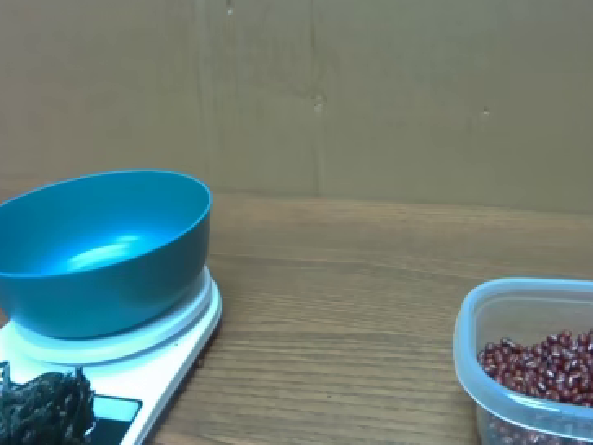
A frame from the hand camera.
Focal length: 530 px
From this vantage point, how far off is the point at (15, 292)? 13.1 inches
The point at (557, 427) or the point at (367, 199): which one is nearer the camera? the point at (557, 427)
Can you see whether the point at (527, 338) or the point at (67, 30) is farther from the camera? the point at (67, 30)
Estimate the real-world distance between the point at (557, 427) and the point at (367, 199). 16.9 inches
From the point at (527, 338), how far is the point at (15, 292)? 12.5 inches
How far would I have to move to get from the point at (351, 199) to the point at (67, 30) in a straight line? 16.0 inches
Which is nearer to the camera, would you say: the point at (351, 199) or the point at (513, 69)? the point at (513, 69)
